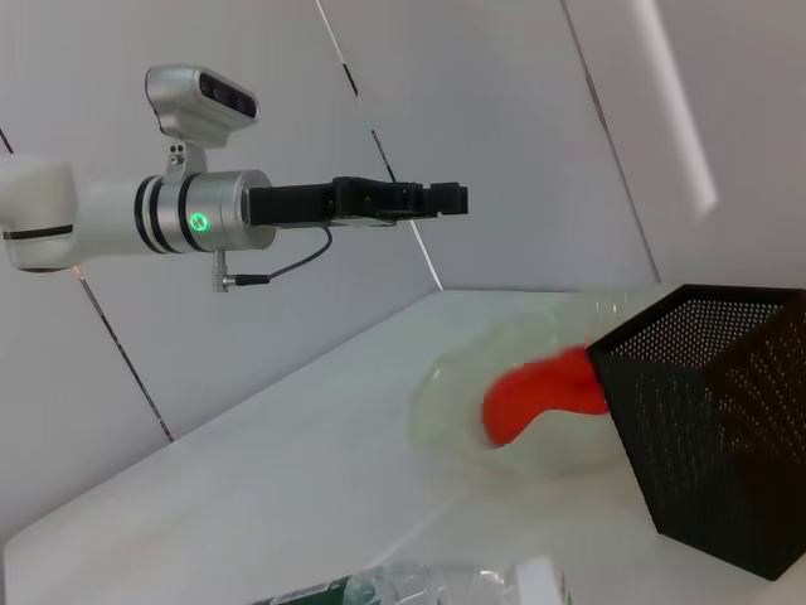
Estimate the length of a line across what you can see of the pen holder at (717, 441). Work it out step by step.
Physical span ~ 13.0 cm
Opposite edges: (697, 285), (697, 548)
Span in pixels = 548 - 285 = 263 px
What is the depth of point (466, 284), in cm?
102.6
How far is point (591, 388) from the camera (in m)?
0.544
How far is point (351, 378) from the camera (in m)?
0.869
